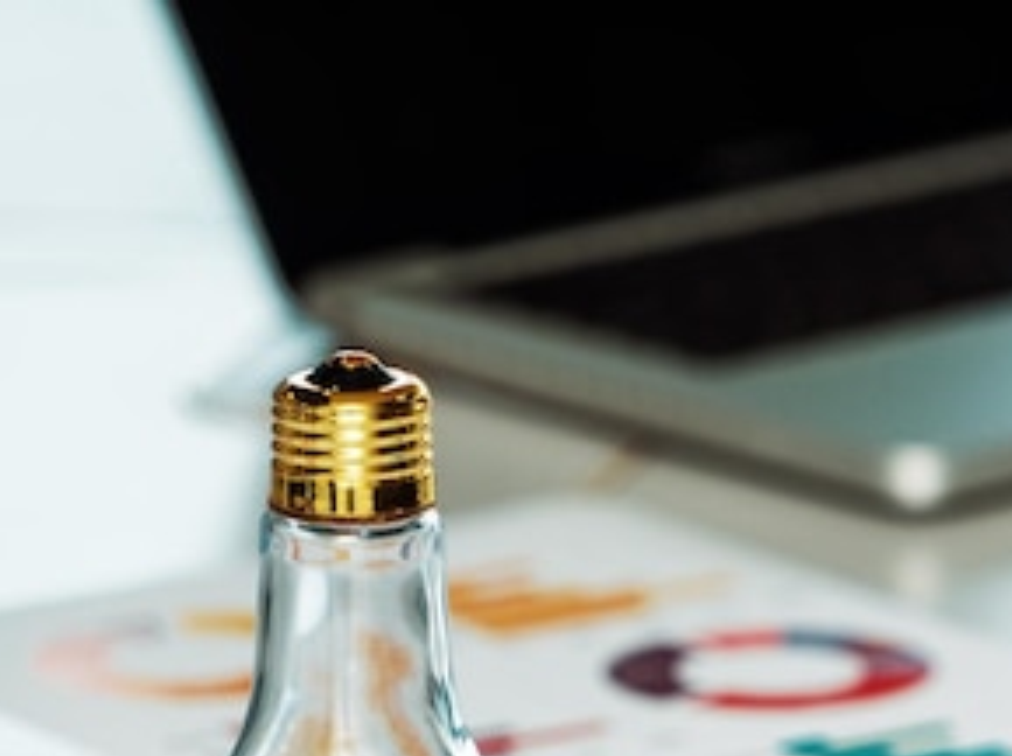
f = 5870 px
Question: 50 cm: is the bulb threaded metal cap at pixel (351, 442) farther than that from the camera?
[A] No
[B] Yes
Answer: [B] Yes

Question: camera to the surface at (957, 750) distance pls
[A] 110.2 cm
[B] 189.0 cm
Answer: [A] 110.2 cm

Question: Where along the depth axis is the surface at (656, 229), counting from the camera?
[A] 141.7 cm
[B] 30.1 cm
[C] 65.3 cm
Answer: [A] 141.7 cm

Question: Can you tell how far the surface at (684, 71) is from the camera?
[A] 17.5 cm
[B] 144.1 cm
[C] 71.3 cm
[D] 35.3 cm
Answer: [B] 144.1 cm

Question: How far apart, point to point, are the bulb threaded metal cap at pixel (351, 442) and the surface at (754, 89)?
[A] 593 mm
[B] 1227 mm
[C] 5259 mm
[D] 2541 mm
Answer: [A] 593 mm

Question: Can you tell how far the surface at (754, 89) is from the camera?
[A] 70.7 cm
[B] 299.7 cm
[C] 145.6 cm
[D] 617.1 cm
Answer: [C] 145.6 cm

